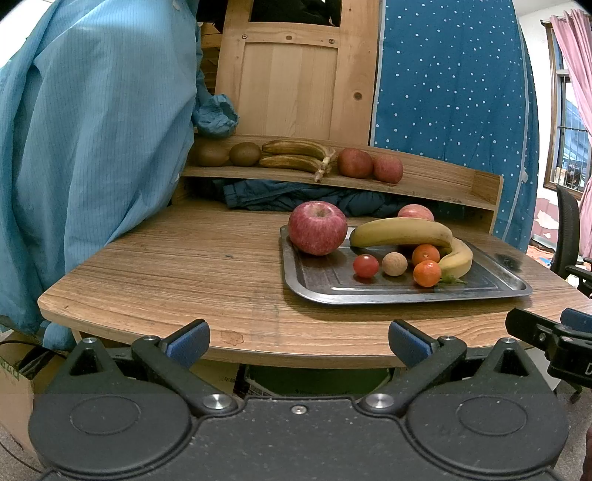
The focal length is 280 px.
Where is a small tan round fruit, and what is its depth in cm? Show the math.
Position in the image: (394, 263)
Edges: (392, 276), (397, 252)
Apparent size = √((397 − 392)² + (276 − 252)²) = 25 px
Real size ≈ 2.6 cm
Depth = focal length × real size ÷ apparent size = 280 × 2.6 ÷ 25 = 29.1 cm
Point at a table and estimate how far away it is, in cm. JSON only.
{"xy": [178, 274], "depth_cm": 24.1}
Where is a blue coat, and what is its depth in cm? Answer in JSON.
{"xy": [93, 141], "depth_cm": 24.1}
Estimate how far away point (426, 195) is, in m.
0.49
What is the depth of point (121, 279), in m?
0.22
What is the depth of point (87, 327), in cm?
15.5
